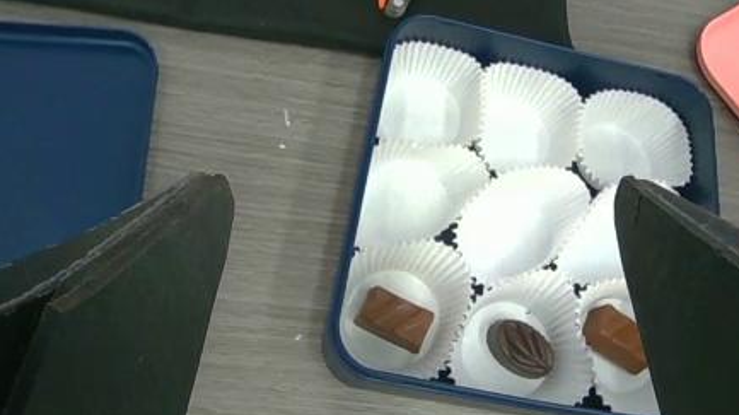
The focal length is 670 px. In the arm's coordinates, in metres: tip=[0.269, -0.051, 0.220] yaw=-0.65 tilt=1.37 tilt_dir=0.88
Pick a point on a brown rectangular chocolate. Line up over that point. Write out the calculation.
Brown rectangular chocolate: at (388, 316)
Where the gripper would land: (348, 325)
Error right in the picture ≈ 0.022 m
Error up in the picture ≈ 0.011 m
Picture right, in the arm's axes = (cos(yaw), sin(yaw)) = (cos(-0.65), sin(-0.65)) = (0.796, -0.605)
Picture up, in the arm's axes = (-sin(yaw), cos(yaw)) = (0.605, 0.796)
Move = error right × picture right + error up × picture up = 0.022 × (0.796, -0.605) + 0.011 × (0.605, 0.796) = (0.024, -0.005) m
New position = tip + move = (0.269, -0.051) + (0.024, -0.005) = (0.293, -0.056) m
Distance to move = √(0.024² + (-0.005)²) = 0.025 m
Lined up to begin with (within 0.02 m)? 0.025 ≥ 0.02, so no
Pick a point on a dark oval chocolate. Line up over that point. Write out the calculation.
Dark oval chocolate: at (521, 347)
Where the gripper would land: (348, 325)
Error right in the picture ≈ 0.089 m
Error up in the picture ≈ -0.003 m
Picture right, in the arm's axes = (cos(yaw), sin(yaw)) = (cos(-0.65), sin(-0.65)) = (0.796, -0.605)
Picture up, in the arm's axes = (-sin(yaw), cos(yaw)) = (0.605, 0.796)
Move = error right × picture right + error up × picture up = 0.089 × (0.796, -0.605) + (-0.003) × (0.605, 0.796) = (0.069, -0.056) m
New position = tip + move = (0.269, -0.051) + (0.069, -0.056) = (0.338, -0.107) m
Distance to move = √(0.069² + (-0.056)²) = 0.089 m
Lined up to begin with (within 0.02 m)? 0.089 ≥ 0.02, so no
